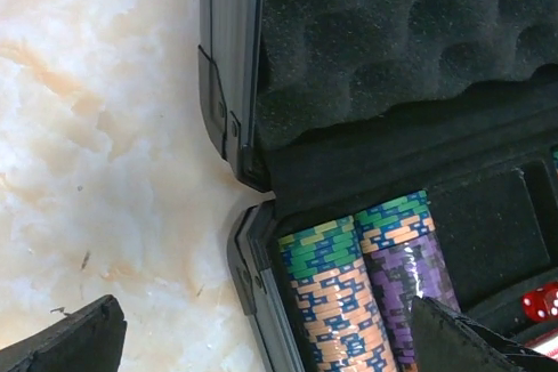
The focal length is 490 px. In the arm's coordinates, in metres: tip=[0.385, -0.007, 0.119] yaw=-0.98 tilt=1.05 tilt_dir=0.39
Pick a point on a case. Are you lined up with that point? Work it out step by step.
Case: pixel (397, 85)
Where the gripper would land if lowered vertically: (195, 313)
Gap right in the image ≈ 0.073 m
Gap up in the image ≈ 0.100 m
Image right, in the arm's axes = (cos(yaw), sin(yaw)) = (cos(-0.98), sin(-0.98)) = (0.557, -0.830)
Image up, in the arm's axes = (-sin(yaw), cos(yaw)) = (0.830, 0.557)
Move = gap right × image right + gap up × image up = 0.073 × (0.557, -0.830) + 0.100 × (0.830, 0.557) = (0.124, -0.005) m
New position = tip + move = (0.385, -0.007) + (0.124, -0.005) = (0.509, -0.012) m
Distance to move = √(0.124² + (-0.005)²) = 0.124 m
Lined up (within 0.02 m)? 0.124 ≥ 0.02, so no
